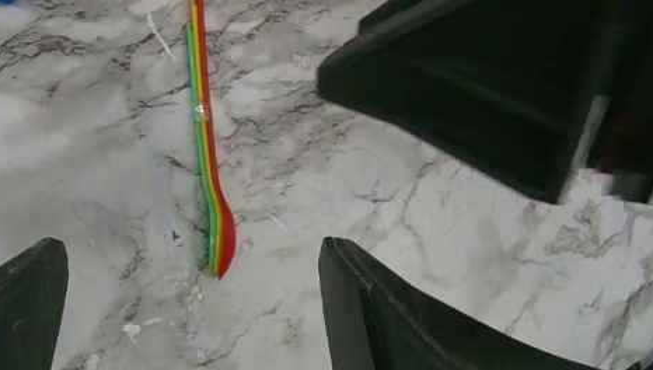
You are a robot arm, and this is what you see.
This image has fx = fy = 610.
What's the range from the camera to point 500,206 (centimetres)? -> 41.4cm.
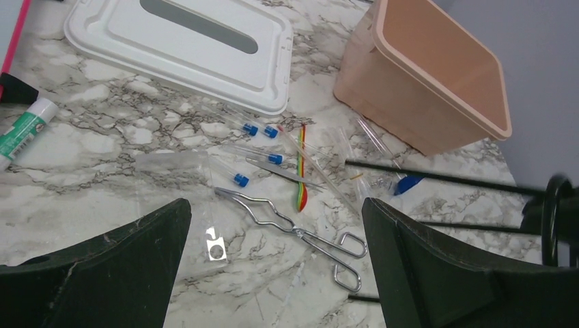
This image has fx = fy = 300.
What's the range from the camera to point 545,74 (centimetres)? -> 68.3cm.
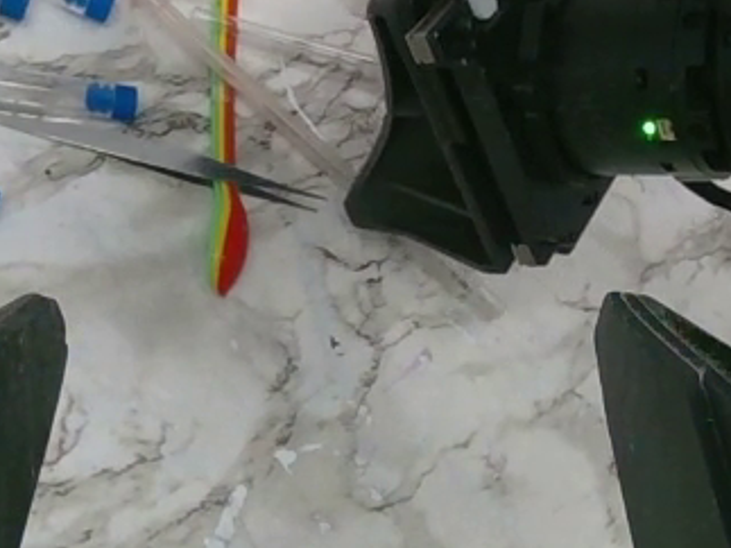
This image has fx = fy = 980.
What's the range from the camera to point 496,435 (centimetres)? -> 39.4cm.
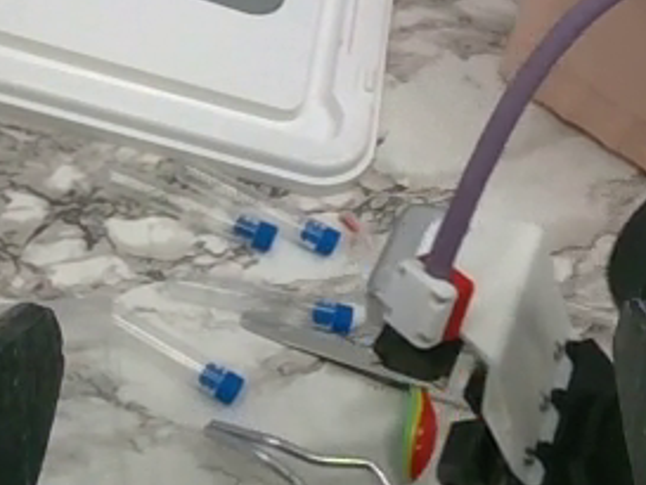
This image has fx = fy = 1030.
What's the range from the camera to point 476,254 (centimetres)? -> 29.1cm.
